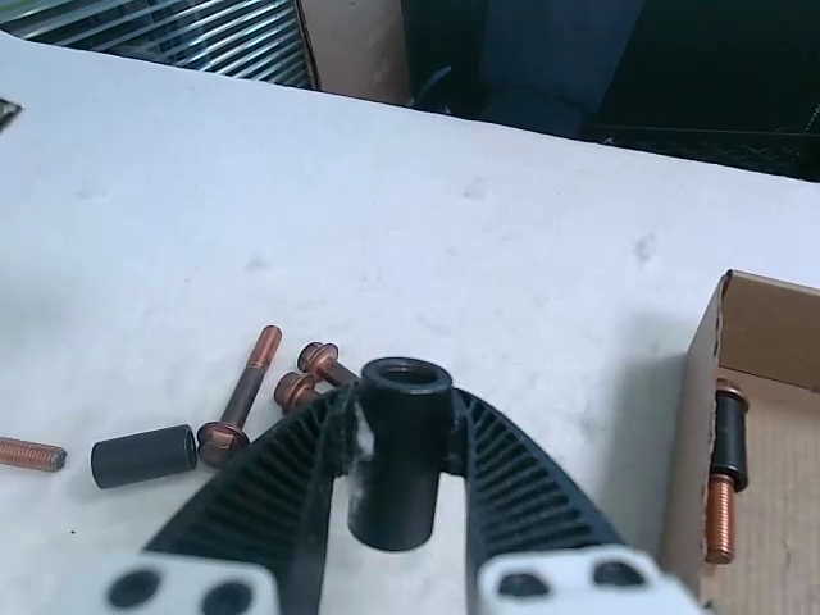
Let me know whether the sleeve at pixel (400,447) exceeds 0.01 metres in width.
Yes.
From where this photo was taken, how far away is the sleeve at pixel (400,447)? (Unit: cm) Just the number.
12.5
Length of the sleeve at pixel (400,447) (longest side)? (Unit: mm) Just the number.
43
